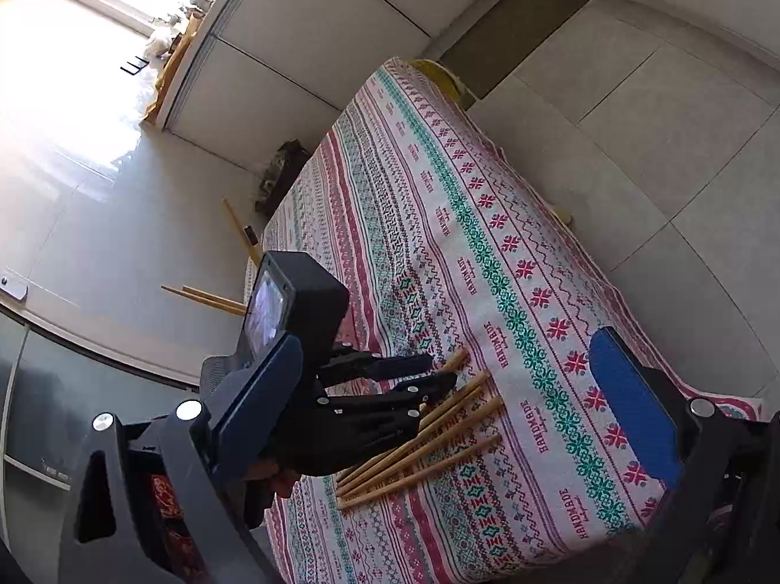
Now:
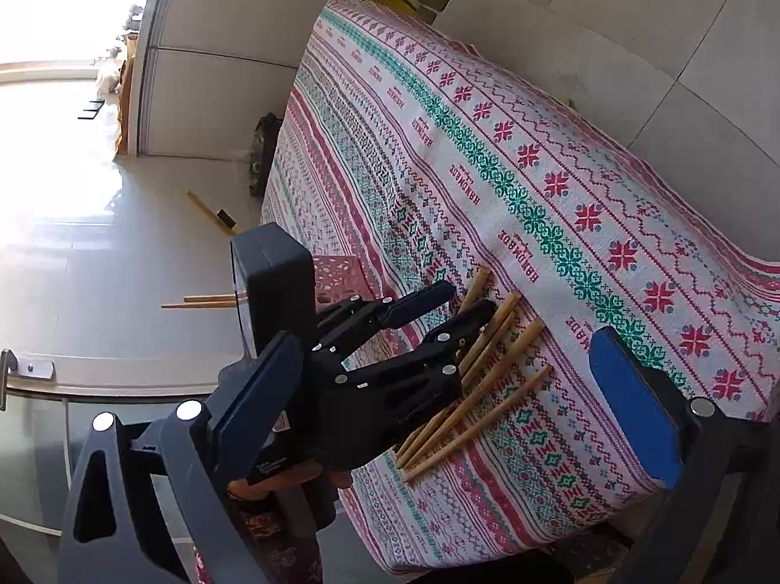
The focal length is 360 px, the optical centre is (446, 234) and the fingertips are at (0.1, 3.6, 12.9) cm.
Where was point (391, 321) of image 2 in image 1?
[374, 373]
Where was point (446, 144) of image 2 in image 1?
[460, 239]
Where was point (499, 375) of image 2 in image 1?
[454, 434]
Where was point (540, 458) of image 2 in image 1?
[472, 508]
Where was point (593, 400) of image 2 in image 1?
[528, 468]
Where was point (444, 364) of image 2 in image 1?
[410, 409]
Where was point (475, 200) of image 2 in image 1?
[472, 291]
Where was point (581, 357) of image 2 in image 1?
[526, 432]
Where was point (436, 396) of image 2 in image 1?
[398, 432]
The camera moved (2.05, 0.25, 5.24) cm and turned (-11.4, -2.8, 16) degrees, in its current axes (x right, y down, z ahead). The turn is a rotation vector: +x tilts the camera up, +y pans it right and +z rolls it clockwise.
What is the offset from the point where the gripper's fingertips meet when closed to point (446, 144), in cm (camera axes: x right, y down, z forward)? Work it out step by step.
Match in image 1: (460, 239)
Lens distortion: small
Without the rotation = (460, 239) rotated by (11.4, 2.8, -16) degrees = (469, 161)
Parallax in x = 469 - 446 = 23 px
Pixels from centre = 469 - 446 = 23 px
Depth = (focal length * move right - pixels from centre * move ahead) / parallax = (360 * 2.05 - 23 * 5.24) / 23 = (738 - 120.52) / 23 = 617.48 / 23 = 26.8 cm
Right of the camera = (x - centre x) * depth / focal length = (446 - 446) * 26.8 / 360 = 0.0 cm
Down from the camera = (y - centre y) * depth / focal length = (144 - 234) * 26.8 / 360 = -6.7 cm
Offset = (right, down, depth) - fingertips = (0.0, -6.7, 26.8) - (0.1, 3.6, 12.9) = (-0.1, -10.3, 13.9) cm
If I closed now, would that point be between the fingertips? no
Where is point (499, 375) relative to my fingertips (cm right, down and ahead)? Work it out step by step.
Match in image 1: (454, 434)
Lens distortion: too large to triangulate
Depth ~ 22.4 cm
Right of the camera ~ 3.5 cm
Down from the camera ~ 9.4 cm
Offset = (right, down, depth) - fingertips = (3.5, 9.4, 22.4) - (0.1, 3.6, 12.9) = (3.4, 5.8, 9.5) cm
If I closed now, would that point be between the fingertips? no
